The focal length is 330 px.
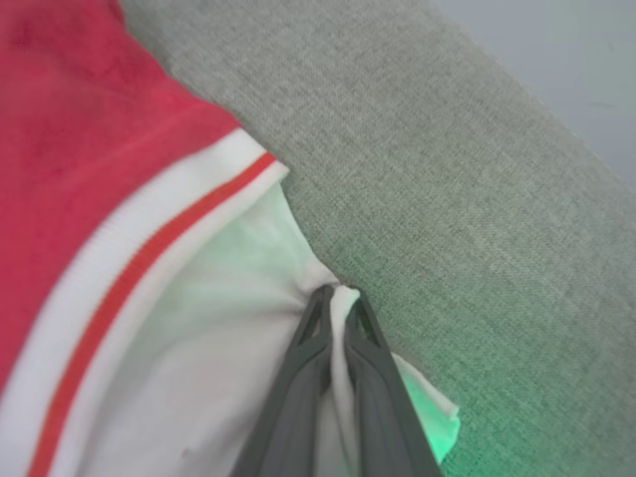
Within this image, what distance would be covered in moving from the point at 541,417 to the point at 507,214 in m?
0.068

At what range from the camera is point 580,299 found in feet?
0.363

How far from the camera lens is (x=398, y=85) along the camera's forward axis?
118mm

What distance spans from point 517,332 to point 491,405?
0.025 metres

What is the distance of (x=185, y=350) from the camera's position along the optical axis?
8.7 cm

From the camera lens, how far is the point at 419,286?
106mm

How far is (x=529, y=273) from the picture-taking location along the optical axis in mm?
110

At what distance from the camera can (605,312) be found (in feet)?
0.363

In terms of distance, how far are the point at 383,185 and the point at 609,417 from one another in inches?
4.30

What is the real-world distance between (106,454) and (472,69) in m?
0.165

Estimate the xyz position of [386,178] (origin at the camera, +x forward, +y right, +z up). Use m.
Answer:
(0.111, 0.023, 0.020)

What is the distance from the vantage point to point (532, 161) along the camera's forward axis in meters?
0.118

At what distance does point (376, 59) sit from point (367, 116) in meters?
0.024

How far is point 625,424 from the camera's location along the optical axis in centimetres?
10.3

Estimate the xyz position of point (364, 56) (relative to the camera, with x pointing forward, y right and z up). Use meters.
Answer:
(0.119, 0.017, 0.066)

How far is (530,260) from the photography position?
11.1 centimetres

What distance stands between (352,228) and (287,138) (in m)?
0.037

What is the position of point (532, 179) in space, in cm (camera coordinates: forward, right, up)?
(11.7, 7.9, 2.2)
